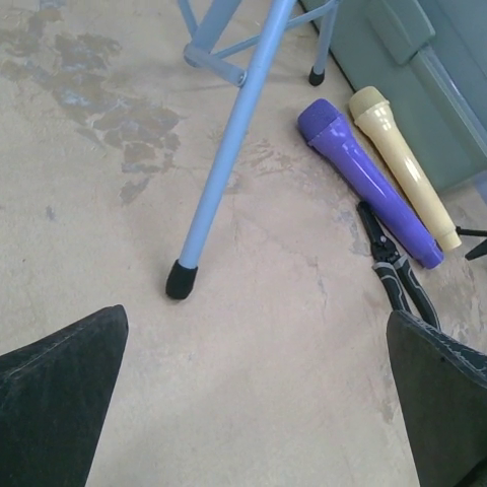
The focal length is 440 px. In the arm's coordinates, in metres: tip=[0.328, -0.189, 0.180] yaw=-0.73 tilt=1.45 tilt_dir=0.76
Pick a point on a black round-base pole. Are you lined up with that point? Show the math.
Black round-base pole: at (181, 279)
Where the gripper would land, going straight down: (117, 415)
Offset right in the image ≈ 0.020 m
Offset up in the image ≈ 0.090 m
Image right, in the arm's axes = (cos(yaw), sin(yaw)) = (cos(-0.73), sin(-0.73)) = (0.745, -0.667)
Image up, in the arm's axes = (-sin(yaw), cos(yaw)) = (0.667, 0.745)
Move = offset right * image right + offset up * image up = 0.020 * (0.745, -0.667) + 0.090 * (0.667, 0.745) = (0.075, 0.054) m
New position = tip + move = (0.328, -0.189) + (0.075, 0.054) = (0.403, -0.135) m
Length of the move = sqrt(0.075^2 + 0.054^2) = 0.092 m
Lined up (within 0.02 m)? 0.092 >= 0.02, so no
